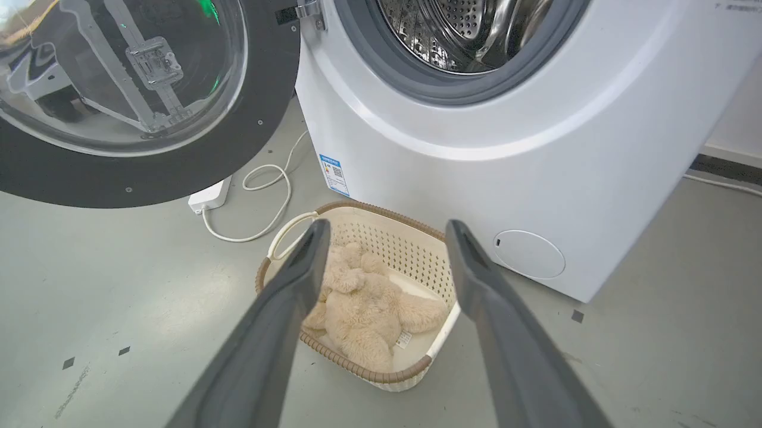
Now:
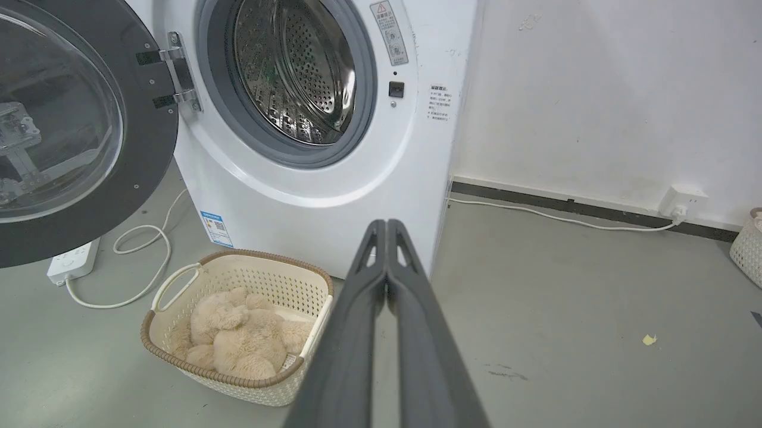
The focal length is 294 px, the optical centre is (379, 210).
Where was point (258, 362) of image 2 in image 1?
[372, 340]
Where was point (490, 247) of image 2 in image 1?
[683, 238]
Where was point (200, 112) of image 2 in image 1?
[323, 32]
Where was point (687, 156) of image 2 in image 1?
out of view
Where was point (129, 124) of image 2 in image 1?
[249, 46]
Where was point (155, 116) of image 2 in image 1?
[278, 37]
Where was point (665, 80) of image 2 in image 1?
out of view
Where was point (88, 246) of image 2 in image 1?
[221, 182]
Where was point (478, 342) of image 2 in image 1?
[659, 372]
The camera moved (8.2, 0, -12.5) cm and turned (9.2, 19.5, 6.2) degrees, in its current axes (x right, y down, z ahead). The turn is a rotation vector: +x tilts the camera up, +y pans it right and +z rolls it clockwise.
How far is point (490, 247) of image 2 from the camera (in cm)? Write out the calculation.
Same point in image 1: (683, 238)
Lens distortion: too large to triangulate
Estimated depth ≈ 86.8 cm
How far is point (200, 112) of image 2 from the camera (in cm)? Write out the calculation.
Same point in image 1: (323, 32)
Lens distortion: small
Corrected for the turn = (323, 32) rotated by (-9.2, -19.5, -6.2) degrees = (199, 85)
Parallax in y = 85 - 112 = -27 px
Pixels from centre = 85 - 210 = -125 px
Depth = (focal length × move down - pixels from centre × move ahead) / parallax = (294 × 0 - (-125) × (-12.5)) / (-27) = (0 - 1562.5) / (-27) = -1562.5 / (-27) = 57.9 cm
